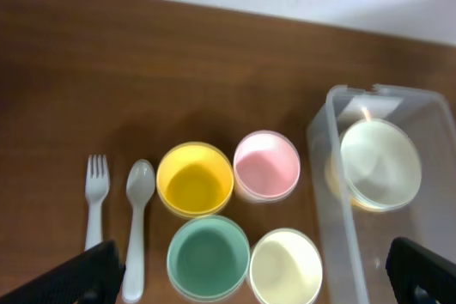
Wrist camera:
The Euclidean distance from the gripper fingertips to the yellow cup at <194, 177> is 269 millimetres.
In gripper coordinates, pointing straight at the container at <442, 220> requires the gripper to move down.
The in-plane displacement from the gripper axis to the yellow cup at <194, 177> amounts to 80 millimetres to the left and 107 millimetres down.
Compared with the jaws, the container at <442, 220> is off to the right.
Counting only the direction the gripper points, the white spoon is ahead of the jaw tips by 228 millimetres.
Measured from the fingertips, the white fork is 312 millimetres away.
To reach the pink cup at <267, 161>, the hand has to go right.
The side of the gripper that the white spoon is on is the left.
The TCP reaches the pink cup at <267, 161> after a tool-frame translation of 12 millimetres to the right, 91 millimetres down and 243 millimetres forward.
